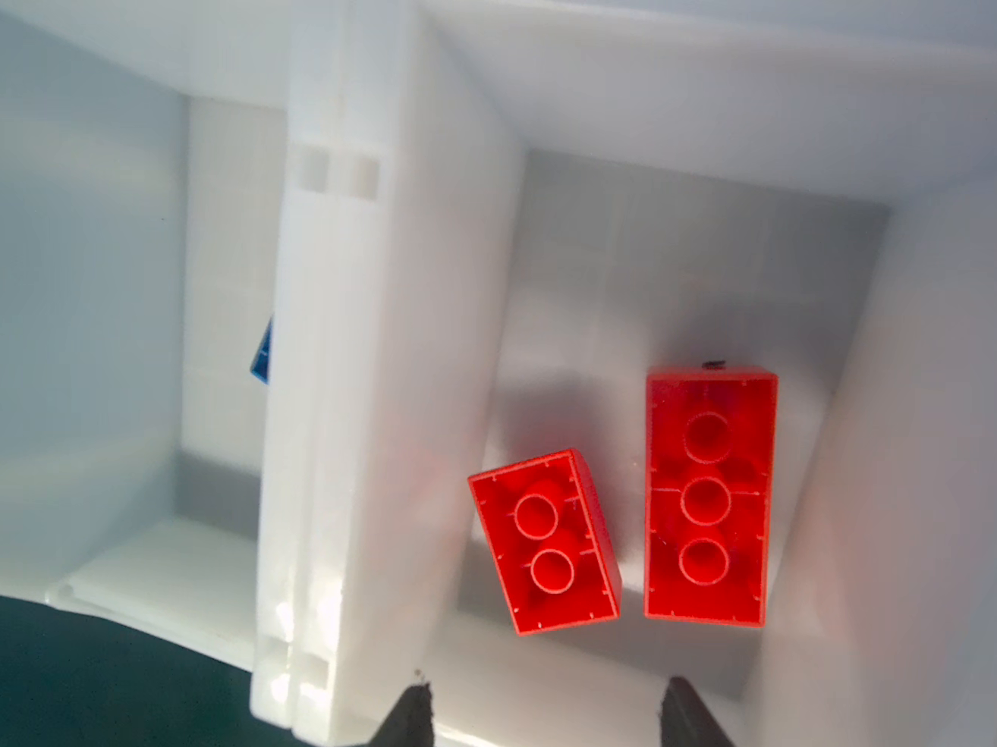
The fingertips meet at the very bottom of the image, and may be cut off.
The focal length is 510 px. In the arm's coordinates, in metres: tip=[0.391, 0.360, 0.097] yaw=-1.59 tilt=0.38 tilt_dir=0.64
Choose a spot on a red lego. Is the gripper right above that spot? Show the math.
Red lego: pixel (535, 497)
Spot straight below the gripper: (572, 584)
Error right in the picture: about -0.011 m
Error up in the picture: about 0.023 m
Picture right, in the arm's axes = (cos(yaw), sin(yaw)) = (cos(-1.59), sin(-1.59)) = (-0.019, -1.000)
Picture up, in the arm's axes = (-sin(yaw), cos(yaw)) = (1.000, -0.019)
Move = error right * picture right + error up * picture up = -0.011 * (-0.019, -1.000) + 0.023 * (1.000, -0.019) = (0.023, 0.011) m
Target = tip + move = (0.391, 0.360) + (0.023, 0.011) = (0.414, 0.371) m
Length of the move = sqrt(0.023^2 + 0.011^2) = 0.025 m
Lined up (within 0.02 m)? 0.025 >= 0.02, so no
